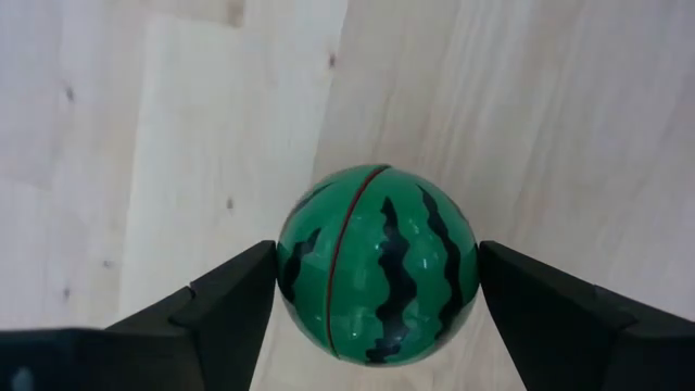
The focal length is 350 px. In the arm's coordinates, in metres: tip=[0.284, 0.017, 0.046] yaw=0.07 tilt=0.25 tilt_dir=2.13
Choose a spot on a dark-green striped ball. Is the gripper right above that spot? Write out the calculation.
Dark-green striped ball: pixel (378, 264)
Where the gripper would land: (382, 259)
Gap right in the image ≈ 0.000 m
Gap up in the image ≈ 0.005 m
Image right, in the arm's axes = (cos(yaw), sin(yaw)) = (cos(0.07), sin(0.07)) = (0.998, 0.070)
Image up, in the arm's axes = (-sin(yaw), cos(yaw)) = (-0.070, 0.998)
Move = gap right * image right + gap up * image up = 0.000 * (0.998, 0.070) + 0.005 * (-0.070, 0.998) = (0.000, 0.005) m
New position = tip + move = (0.284, 0.017) + (0.000, 0.005) = (0.284, 0.022) m
Distance to move = sqrt(0.000^2 + 0.005^2) = 0.005 m
Lined up (within 0.02 m)? 0.005 < 0.02, so yes
